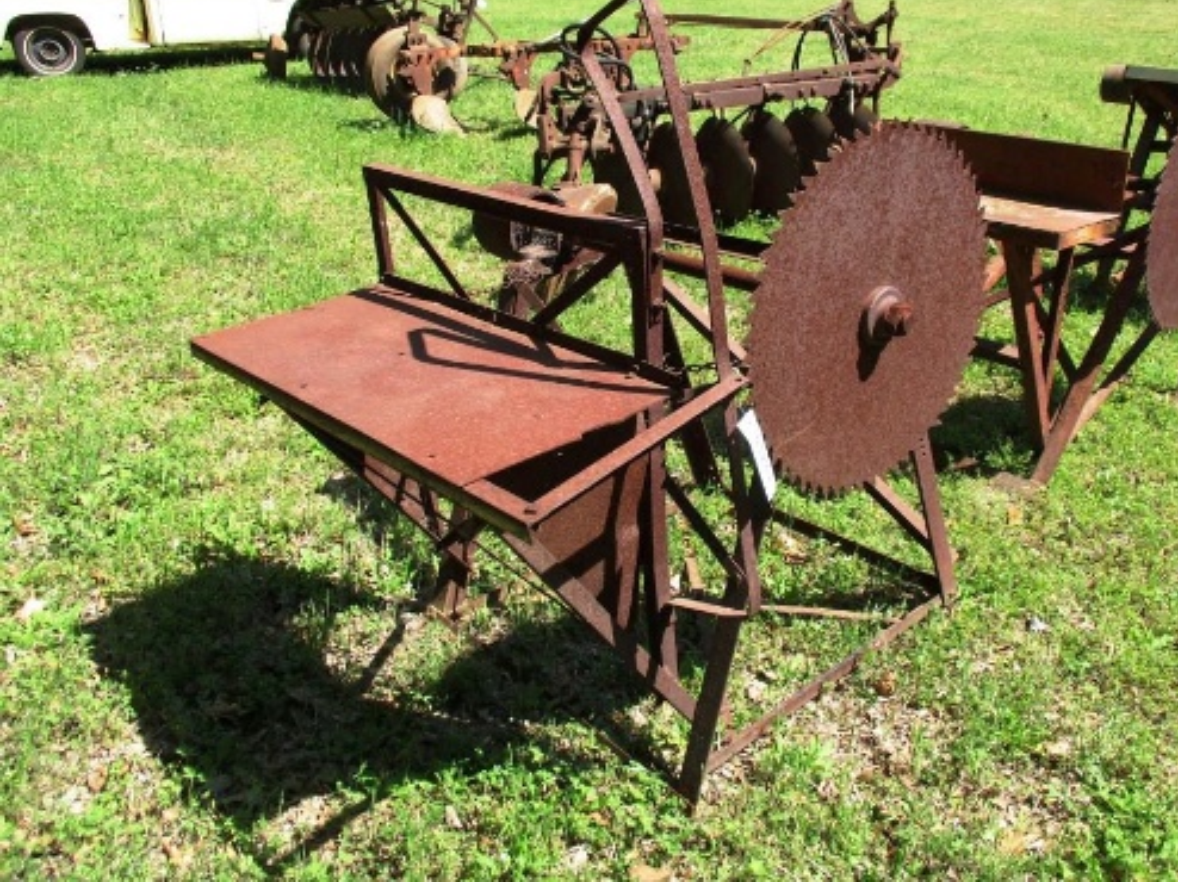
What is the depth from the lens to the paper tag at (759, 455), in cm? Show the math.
Opposite edges: (742, 412), (776, 495)
Physical span across the view ≈ 19.0 cm
Span in pixels = √((776 - 742)² + (495 - 412)²) = 90 px
Focal length ≈ 1090 px
Distance from the camera = focal length · physical span / span in pixels = 1090 · 19.0 / 90 = 230.1 cm
